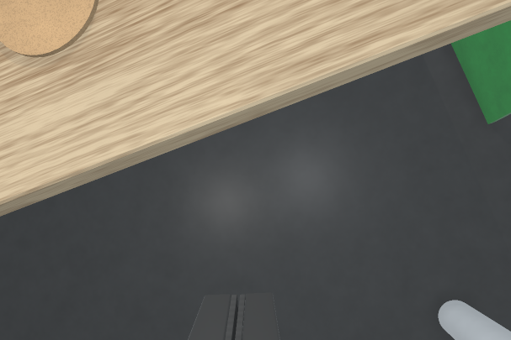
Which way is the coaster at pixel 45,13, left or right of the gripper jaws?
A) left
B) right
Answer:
A)
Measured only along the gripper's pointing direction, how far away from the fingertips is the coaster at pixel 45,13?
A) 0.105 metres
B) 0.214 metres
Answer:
B)
